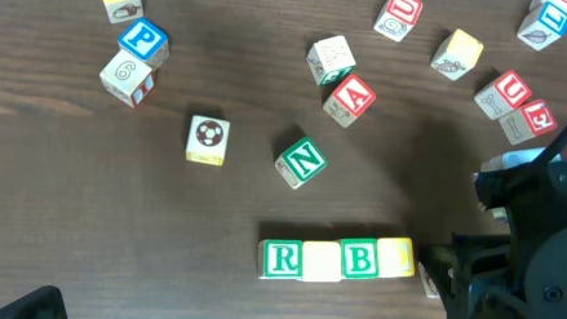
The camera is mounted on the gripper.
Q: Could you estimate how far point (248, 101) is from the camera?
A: 37.4 cm, roughly.
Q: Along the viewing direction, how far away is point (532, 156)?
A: Its depth is about 25.6 cm.
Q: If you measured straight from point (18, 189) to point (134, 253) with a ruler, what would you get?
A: Close to 10.4 cm.
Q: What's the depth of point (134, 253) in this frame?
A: Roughly 32.3 cm.
